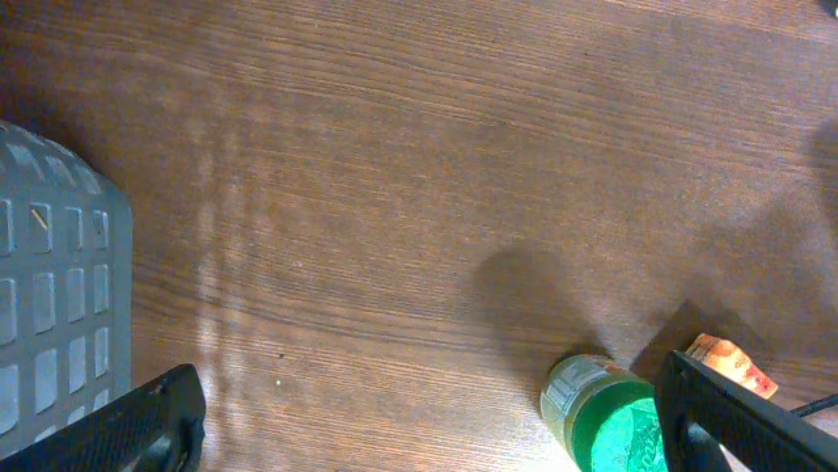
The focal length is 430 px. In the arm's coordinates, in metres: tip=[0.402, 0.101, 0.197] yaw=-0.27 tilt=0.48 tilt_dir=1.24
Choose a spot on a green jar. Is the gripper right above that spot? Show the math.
Green jar: pixel (614, 422)
Where the gripper would land: (408, 290)
Offset right in the image ≈ 0.108 m
Offset up in the image ≈ -0.060 m
Image right, in the arm's axes = (cos(yaw), sin(yaw)) = (cos(-0.27), sin(-0.27)) = (0.964, -0.267)
Image up, in the arm's axes = (-sin(yaw), cos(yaw)) = (0.267, 0.964)
Move = offset right × image right + offset up × image up = 0.108 × (0.964, -0.267) + (-0.060) × (0.267, 0.964) = (0.088, -0.087) m
Goal = tip + move = (0.402, 0.101) + (0.088, -0.087) = (0.490, 0.014) m
Length of the move = √(0.088² + (-0.087)²) = 0.124 m
Lined up (within 0.02 m)? 0.124 ≥ 0.02, so no
